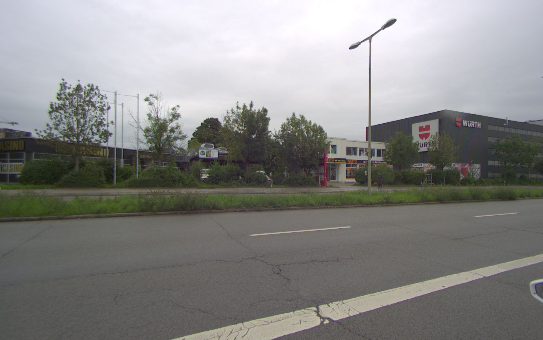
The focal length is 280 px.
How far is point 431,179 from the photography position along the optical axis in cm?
4269

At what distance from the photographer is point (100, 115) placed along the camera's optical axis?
26528 mm

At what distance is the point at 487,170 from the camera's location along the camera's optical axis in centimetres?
5354

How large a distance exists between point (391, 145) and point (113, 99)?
113ft

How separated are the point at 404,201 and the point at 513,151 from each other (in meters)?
50.8

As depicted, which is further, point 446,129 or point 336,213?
point 446,129

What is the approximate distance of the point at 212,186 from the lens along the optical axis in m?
27.1

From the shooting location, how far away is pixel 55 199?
28.7 ft

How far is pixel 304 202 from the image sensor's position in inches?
453

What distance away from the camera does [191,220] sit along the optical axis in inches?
329

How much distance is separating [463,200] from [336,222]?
1134 cm

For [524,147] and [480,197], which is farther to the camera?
[524,147]

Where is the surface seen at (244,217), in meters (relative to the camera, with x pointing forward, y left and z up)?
(9.12, 0.95, -1.42)

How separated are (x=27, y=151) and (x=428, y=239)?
32.3 meters

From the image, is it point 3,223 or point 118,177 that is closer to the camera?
point 3,223

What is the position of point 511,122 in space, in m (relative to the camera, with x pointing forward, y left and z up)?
(57.18, -48.80, 9.78)

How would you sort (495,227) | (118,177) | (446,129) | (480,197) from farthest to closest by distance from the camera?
(446,129) > (118,177) > (480,197) > (495,227)

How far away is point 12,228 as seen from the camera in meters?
6.62

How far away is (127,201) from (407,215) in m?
9.99

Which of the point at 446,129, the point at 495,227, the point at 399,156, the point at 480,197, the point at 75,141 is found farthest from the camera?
the point at 446,129

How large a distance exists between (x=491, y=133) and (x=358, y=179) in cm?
3367

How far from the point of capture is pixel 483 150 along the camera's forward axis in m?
53.1

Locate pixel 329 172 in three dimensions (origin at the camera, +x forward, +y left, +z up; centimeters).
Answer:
(5275, -1069, -16)
